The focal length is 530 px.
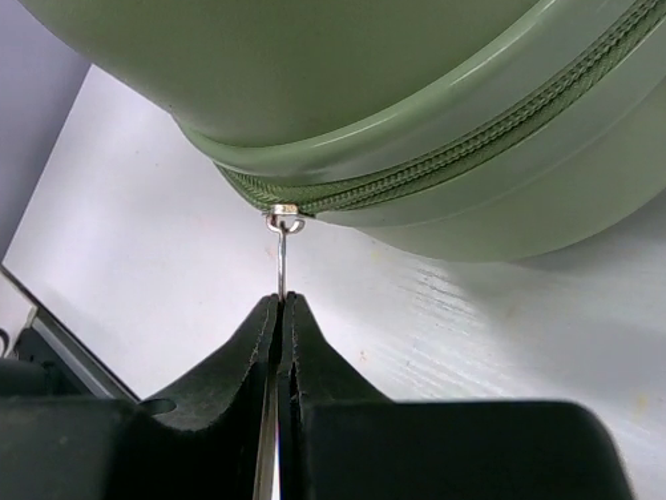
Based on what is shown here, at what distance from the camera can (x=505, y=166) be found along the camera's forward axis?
0.343 feet

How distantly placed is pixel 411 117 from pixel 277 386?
0.052 metres

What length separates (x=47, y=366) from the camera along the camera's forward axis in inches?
16.33

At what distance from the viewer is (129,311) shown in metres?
0.391

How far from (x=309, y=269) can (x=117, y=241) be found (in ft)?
0.744

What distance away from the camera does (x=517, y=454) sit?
3.2 centimetres

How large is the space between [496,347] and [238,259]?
17.4cm

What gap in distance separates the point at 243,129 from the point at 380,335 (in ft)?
0.544

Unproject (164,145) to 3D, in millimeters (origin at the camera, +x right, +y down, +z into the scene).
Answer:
(-145, -89, 440)

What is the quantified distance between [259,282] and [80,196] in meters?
0.305

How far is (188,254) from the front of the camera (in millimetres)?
367

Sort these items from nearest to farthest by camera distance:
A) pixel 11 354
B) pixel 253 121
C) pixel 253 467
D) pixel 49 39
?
pixel 253 467 → pixel 253 121 → pixel 11 354 → pixel 49 39

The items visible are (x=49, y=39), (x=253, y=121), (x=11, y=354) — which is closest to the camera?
(x=253, y=121)

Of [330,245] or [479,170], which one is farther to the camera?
[330,245]

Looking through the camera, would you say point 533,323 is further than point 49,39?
No

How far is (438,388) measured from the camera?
0.223m

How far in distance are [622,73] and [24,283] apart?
0.590 meters

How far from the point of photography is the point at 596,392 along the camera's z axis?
0.187 metres

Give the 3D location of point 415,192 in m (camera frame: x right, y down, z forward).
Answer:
(0.017, -0.012, 0.110)

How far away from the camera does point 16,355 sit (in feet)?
1.538

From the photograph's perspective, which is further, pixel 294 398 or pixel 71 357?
pixel 71 357

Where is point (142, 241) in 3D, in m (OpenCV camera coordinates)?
(-0.152, -0.007, 0.411)

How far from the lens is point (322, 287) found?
0.280 m
